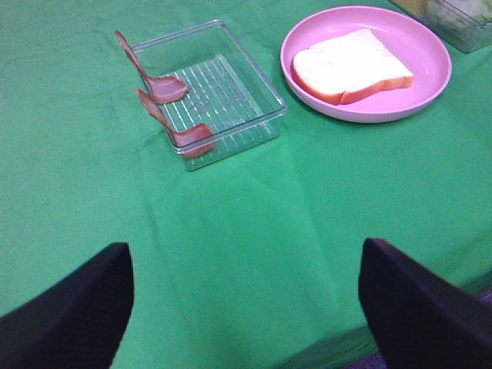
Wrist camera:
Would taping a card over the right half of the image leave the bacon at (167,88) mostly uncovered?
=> yes
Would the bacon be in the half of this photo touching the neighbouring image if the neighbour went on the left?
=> yes
